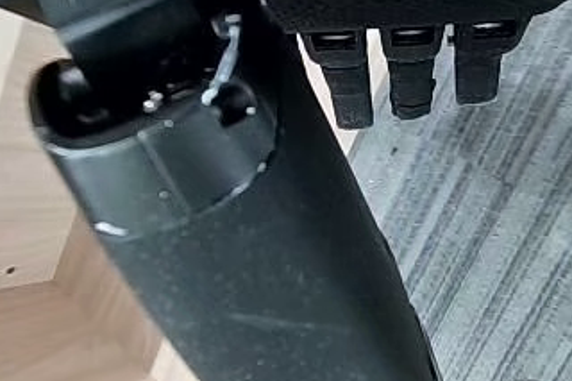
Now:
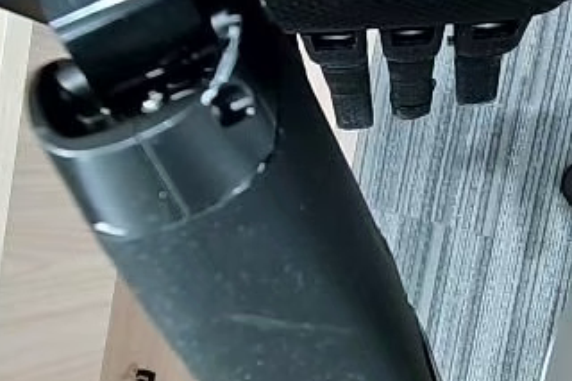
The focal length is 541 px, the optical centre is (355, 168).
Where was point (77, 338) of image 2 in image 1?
[56, 181]
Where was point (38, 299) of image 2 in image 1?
[22, 131]
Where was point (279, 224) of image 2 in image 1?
on the gripper
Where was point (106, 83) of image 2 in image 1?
on the gripper
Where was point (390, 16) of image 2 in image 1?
on the gripper
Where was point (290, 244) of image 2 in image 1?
on the gripper
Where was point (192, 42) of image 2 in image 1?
on the gripper
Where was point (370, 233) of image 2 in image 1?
on the gripper
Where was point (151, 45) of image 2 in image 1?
on the gripper
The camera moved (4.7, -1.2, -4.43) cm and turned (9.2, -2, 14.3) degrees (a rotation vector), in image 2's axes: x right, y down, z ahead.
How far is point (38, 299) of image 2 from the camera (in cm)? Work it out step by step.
In image 1: (22, 131)
Lens distortion: small
Corrected for the turn = (22, 131) rotated by (-9.2, 2, -14.3) degrees = (55, 298)
Shift in x = 55 - 38 = 17 px
Pixels from centre = 55 - 355 = -300 px
Depth = (focal length * move right - pixels from centre * move ahead) / shift = (541 * 4.7 - (-300) * (-4.43)) / 17 = (2542.7 - 1329) / 17 = 1213.7 / 17 = 71.4 cm
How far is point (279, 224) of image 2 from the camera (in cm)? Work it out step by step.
In image 1: it moves with the camera, so can't triangulate
Depth by eye ~ 6.5 cm
